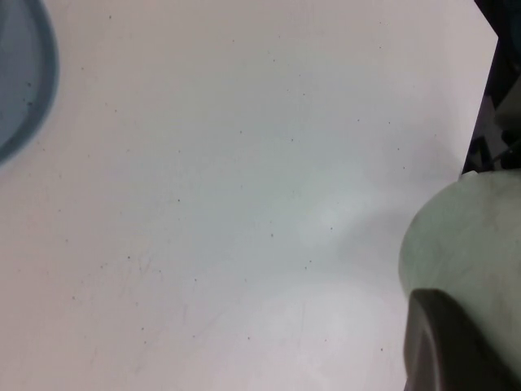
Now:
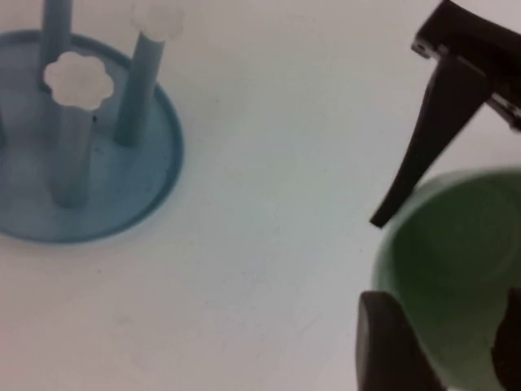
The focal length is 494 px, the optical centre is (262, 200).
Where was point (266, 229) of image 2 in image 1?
[177, 200]
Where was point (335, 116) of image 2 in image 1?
[267, 74]
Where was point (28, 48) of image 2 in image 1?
out of view
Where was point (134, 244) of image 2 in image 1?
out of view
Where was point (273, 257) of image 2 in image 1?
[182, 236]
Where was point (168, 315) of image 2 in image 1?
[35, 307]
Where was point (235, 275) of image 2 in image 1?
[132, 257]
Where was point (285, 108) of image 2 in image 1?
[211, 52]
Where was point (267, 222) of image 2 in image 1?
[178, 192]
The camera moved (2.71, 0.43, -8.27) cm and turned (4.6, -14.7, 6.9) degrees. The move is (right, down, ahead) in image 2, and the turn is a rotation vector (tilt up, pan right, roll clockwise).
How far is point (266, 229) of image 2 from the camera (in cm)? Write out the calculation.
In image 1: (177, 200)
Lens distortion: small
Corrected for the turn = (177, 200) rotated by (-4.6, 14.7, -6.9) degrees = (307, 242)
Disparity in x = 307 - 266 = 41 px
Pixels from centre = 307 - 262 = 45 px
Depth = (focal length * move right - pixels from centre * move ahead) / disparity = (494 * 2.71 - 45 * (-8.27)) / 41 = (1338.74 - (-372.15)) / 41 = 1710.89 / 41 = 41.7 cm
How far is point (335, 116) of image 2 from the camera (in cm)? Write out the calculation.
In image 1: (267, 74)
Lens distortion: small
Corrected for the turn = (267, 74) rotated by (-4.6, 14.7, -6.9) degrees = (382, 105)
Disparity in x = 382 - 335 = 47 px
Pixels from centre = 382 - 262 = 120 px
Depth = (focal length * move right - pixels from centre * move ahead) / disparity = (494 * 2.71 - 120 * (-8.27)) / 47 = (1338.74 - (-992.4)) / 47 = 2331.14 / 47 = 49.6 cm
